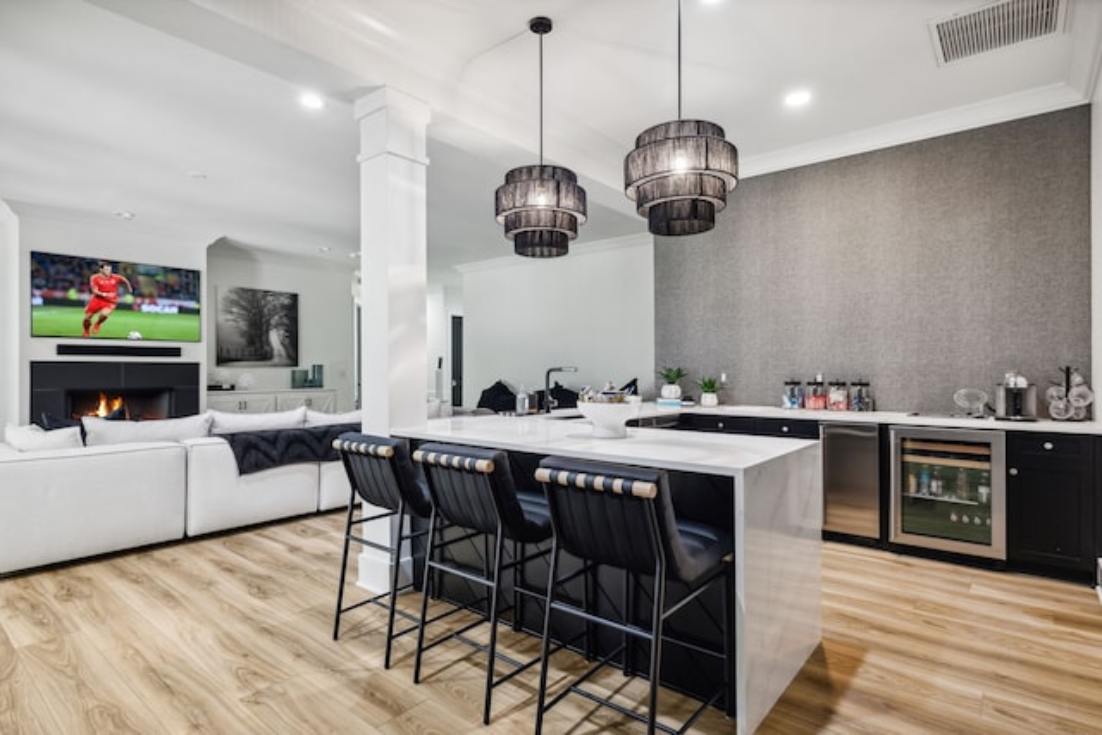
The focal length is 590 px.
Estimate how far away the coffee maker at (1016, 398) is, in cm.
360.5
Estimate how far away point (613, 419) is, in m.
2.62
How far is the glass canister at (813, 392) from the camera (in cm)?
453.1
